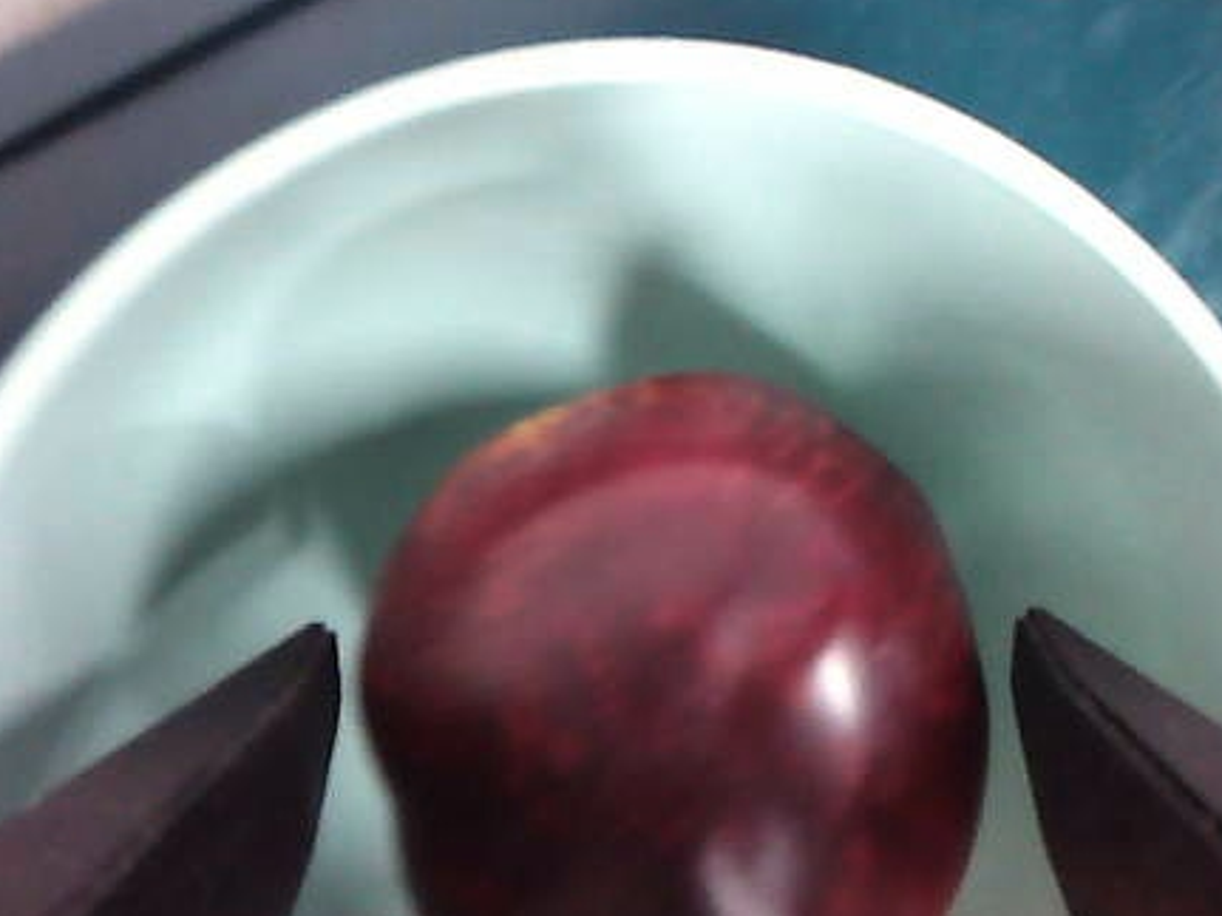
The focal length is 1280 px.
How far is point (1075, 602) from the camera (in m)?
0.138
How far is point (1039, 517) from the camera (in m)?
0.140
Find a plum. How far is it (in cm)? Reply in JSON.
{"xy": [679, 693], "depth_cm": 9.8}
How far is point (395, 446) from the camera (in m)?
0.152
